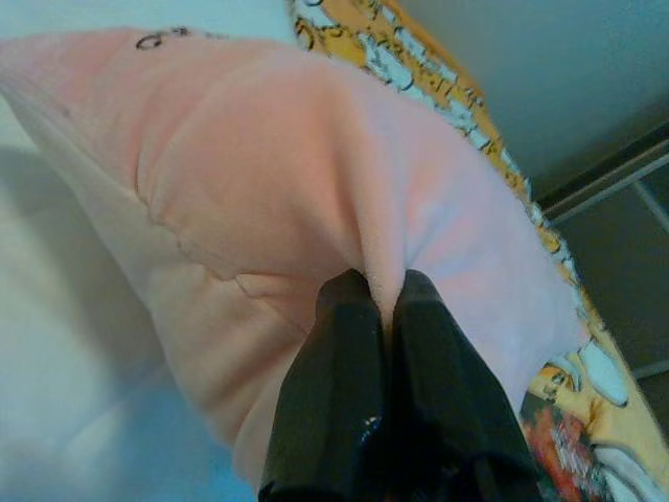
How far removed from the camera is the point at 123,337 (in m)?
0.24

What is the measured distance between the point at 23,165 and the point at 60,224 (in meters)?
0.04

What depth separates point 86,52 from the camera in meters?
0.18

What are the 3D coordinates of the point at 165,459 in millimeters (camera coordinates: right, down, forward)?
(-90, 109, 226)

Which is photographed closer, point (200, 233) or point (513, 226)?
point (200, 233)

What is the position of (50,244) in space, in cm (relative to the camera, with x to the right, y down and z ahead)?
(-16.2, -0.5, 24.3)

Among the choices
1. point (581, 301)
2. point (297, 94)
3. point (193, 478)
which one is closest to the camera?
point (297, 94)

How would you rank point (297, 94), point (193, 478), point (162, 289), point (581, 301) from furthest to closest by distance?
point (581, 301), point (193, 478), point (162, 289), point (297, 94)

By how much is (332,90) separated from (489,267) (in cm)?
7.9

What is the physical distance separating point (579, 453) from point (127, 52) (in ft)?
1.87

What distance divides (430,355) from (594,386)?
2.478 feet

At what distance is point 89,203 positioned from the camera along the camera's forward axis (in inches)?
6.61

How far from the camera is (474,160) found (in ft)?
0.53

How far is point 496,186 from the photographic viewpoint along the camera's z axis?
17.1 centimetres

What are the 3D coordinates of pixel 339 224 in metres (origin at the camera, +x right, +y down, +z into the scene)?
(0.001, -0.006, 0.095)

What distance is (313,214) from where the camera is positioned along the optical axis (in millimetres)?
100

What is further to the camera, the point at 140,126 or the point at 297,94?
the point at 140,126

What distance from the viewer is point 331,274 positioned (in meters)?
0.10

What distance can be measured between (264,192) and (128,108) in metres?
0.08

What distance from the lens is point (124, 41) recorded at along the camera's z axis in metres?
0.18

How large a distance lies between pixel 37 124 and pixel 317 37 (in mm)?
558

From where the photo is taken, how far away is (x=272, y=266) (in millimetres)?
114
